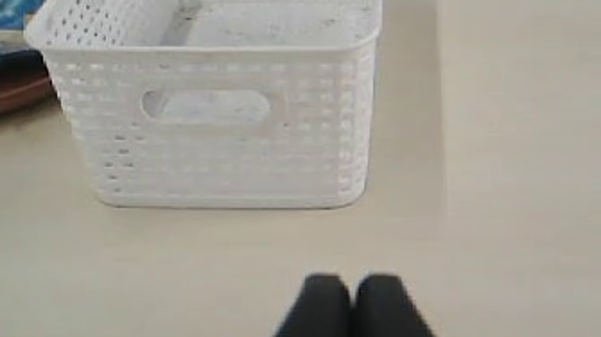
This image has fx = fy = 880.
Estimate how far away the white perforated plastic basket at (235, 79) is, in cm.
35.7
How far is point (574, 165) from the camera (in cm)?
42.0
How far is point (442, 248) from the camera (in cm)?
37.7
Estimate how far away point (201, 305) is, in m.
0.36
